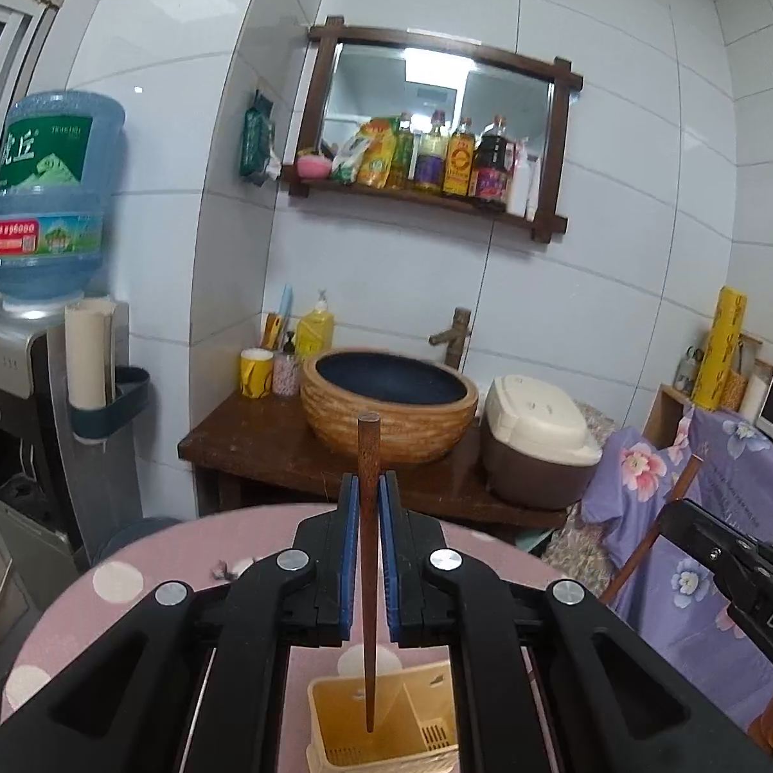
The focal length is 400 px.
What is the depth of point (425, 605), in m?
0.067
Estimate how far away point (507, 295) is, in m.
1.009
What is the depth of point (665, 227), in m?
0.875
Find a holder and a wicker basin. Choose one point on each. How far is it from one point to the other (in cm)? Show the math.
Holder: pixel (91, 423), depth ≈ 53.7 cm
Wicker basin: pixel (426, 420), depth ≈ 69.2 cm
Difference across the image ≈ 56.5 cm
Depth difference = 69.2 − 53.7 = 15.5 cm
Distance = √(difference across the image² + depth difference²) = √(56.5² + 15.5²) = 58.6 cm
